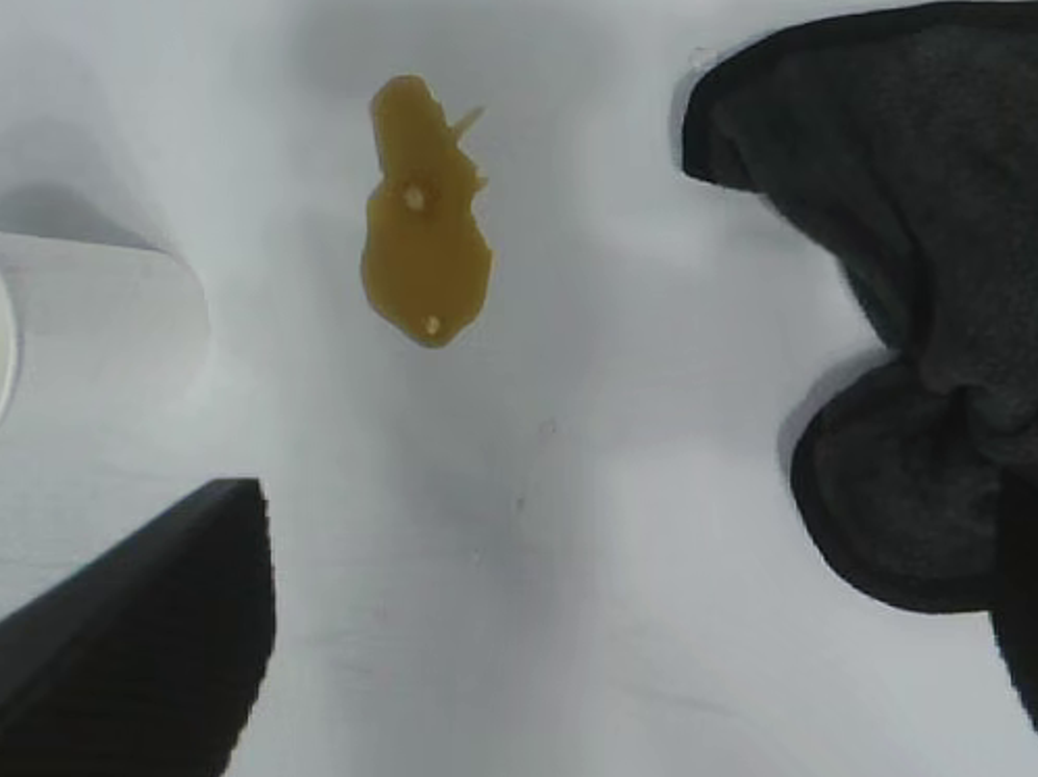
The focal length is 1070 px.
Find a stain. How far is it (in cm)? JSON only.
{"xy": [422, 228], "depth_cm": 31.2}
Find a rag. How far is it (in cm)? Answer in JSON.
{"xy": [1022, 261], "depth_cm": 25.0}
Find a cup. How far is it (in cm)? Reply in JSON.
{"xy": [63, 332], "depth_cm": 28.3}
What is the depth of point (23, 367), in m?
0.269
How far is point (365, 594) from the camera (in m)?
0.314
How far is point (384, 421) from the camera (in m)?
0.316
